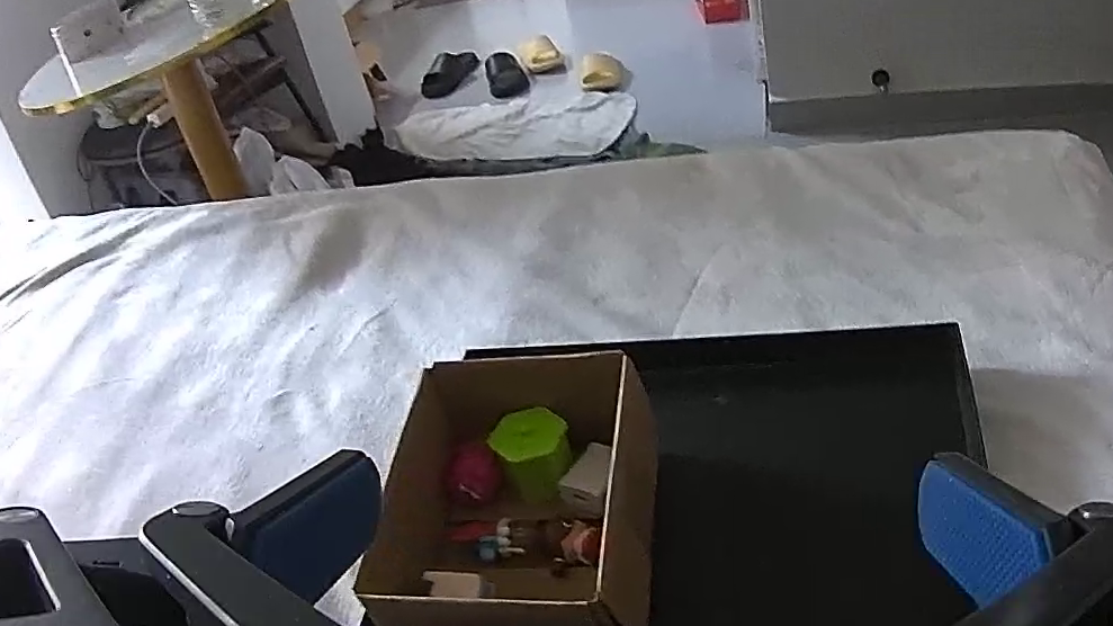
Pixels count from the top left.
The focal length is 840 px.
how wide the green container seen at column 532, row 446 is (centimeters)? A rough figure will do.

5 cm wide.

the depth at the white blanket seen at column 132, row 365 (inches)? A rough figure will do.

The camera is 34 in from the white blanket seen at column 132, row 365.

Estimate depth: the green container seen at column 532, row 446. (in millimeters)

Roughly 576 mm from the viewpoint.

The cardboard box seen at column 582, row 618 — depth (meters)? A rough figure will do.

Around 0.43 m.

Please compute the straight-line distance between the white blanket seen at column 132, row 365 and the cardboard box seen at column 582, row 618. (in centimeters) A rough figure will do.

Close to 73 cm.

